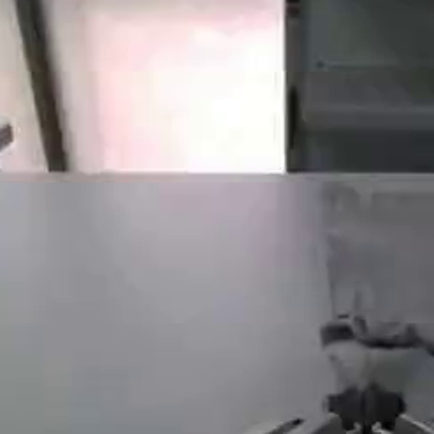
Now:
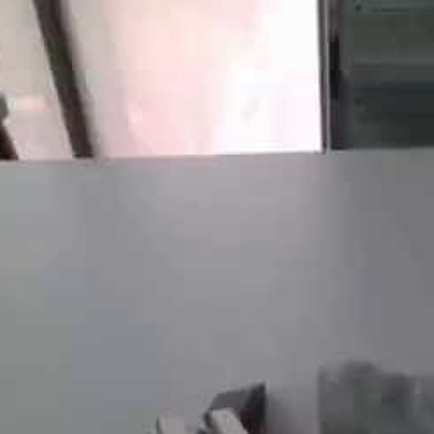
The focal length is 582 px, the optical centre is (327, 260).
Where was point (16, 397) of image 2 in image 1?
[47, 317]
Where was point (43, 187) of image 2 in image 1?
[51, 192]
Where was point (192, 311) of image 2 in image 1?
[170, 272]
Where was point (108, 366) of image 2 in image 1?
[110, 302]
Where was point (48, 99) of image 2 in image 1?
[30, 134]
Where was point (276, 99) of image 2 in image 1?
[245, 142]
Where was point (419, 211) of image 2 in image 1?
[342, 216]
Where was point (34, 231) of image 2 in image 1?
[48, 221]
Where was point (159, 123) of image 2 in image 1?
[134, 160]
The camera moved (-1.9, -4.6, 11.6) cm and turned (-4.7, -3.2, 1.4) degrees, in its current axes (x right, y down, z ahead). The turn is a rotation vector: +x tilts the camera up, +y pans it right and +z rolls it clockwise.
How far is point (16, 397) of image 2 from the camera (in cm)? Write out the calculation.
Same point in image 1: (47, 317)
Lens distortion: small
With the camera's turn undone = (47, 317) rotated by (4.7, 3.2, -1.4) degrees = (88, 274)
Disparity in y = 274 - 397 = -123 px
Pixels from centre = 274 - 260 = 14 px
Depth = (focal length * move down - pixels from centre * move ahead) / disparity = (582 * (-4.6) - 14 * 11.6) / (-123) = (-2677.2 - 162.4) / (-123) = -2839.6 / (-123) = 23.1 cm
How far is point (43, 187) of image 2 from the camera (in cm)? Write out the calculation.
Same point in image 1: (51, 192)
Lens distortion: small
With the camera's turn undone = (51, 192) rotated by (4.7, 3.2, -1.4) degrees = (85, 152)
Disparity in x = 85 - 43 = 42 px
Pixels from centre = 85 - 327 = -242 px
Depth = (focal length * move right - pixels from centre * move ahead) / disparity = (582 * (-1.9) - (-242) * 11.6) / 42 = (-1105.8 - (-2807.2)) / 42 = 1701.4 / 42 = 40.5 cm
